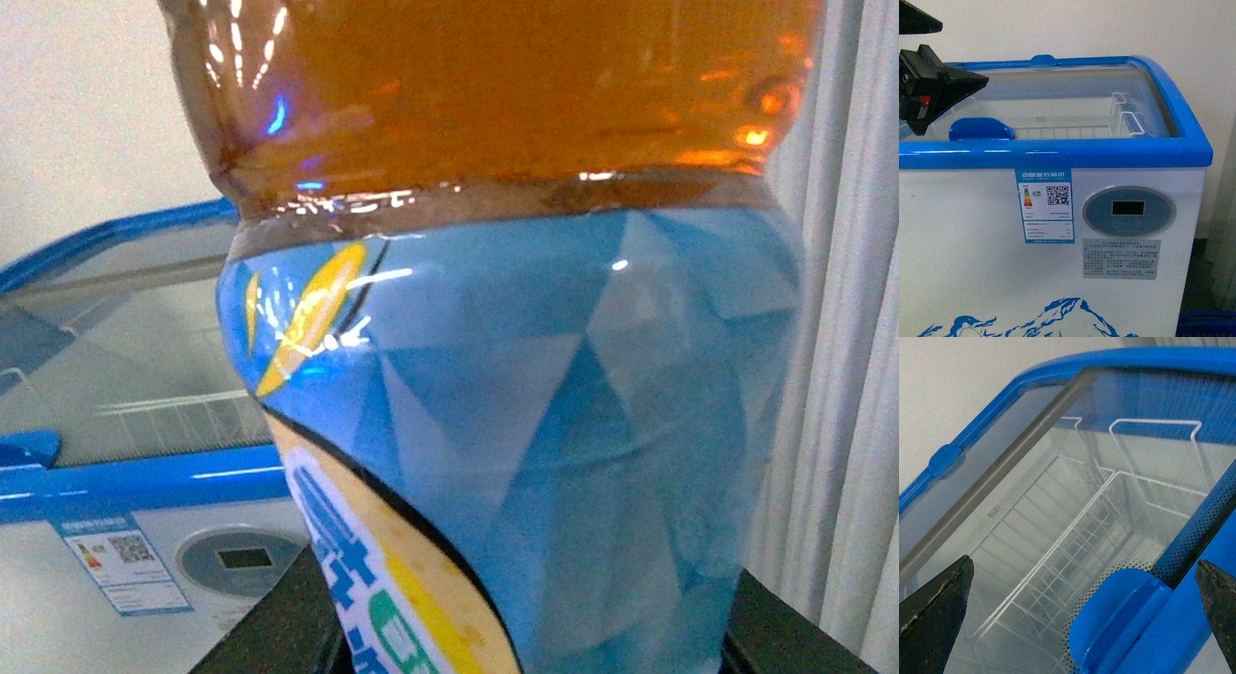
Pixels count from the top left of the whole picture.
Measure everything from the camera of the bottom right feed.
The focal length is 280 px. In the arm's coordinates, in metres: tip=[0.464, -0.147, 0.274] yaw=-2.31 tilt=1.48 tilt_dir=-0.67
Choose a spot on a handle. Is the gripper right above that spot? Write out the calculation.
Handle: pixel (1115, 618)
Spot straight below the gripper: (1181, 670)
Gap right in the picture ≈ -0.022 m
Gap up in the picture ≈ 0.027 m
Picture right, in the arm's axes = (cos(yaw), sin(yaw)) = (cos(-2.31), sin(-2.31)) = (-0.674, -0.739)
Picture up, in the arm's axes = (-sin(yaw), cos(yaw)) = (0.739, -0.674)
Move = gap right × picture right + gap up × picture up = -0.022 × (-0.674, -0.739) + 0.027 × (0.739, -0.674) = (0.035, -0.002) m
Target = tip + move = (0.464, -0.147) + (0.035, -0.002) = (0.499, -0.149) m
Length of the move = √(0.035² + (-0.002)²) = 0.035 m
Lined up (within 0.02 m)? 0.035 ≥ 0.02, so no
